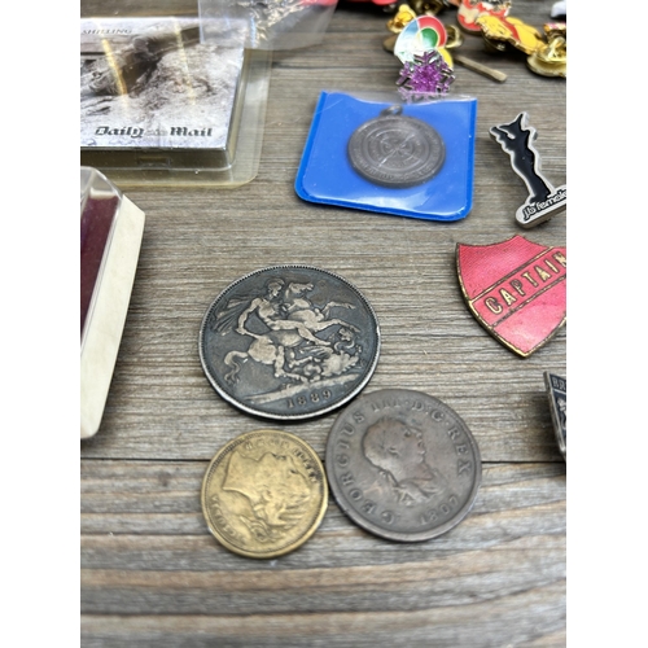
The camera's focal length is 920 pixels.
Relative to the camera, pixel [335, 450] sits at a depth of 18.3 cm.
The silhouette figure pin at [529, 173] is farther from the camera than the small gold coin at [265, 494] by 4.4 cm.
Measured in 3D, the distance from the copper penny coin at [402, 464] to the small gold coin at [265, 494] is 2.8 cm.
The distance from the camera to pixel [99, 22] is 25.2 cm.
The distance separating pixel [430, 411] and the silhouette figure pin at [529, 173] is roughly 7.0 cm.
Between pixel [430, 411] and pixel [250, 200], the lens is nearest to pixel [430, 411].
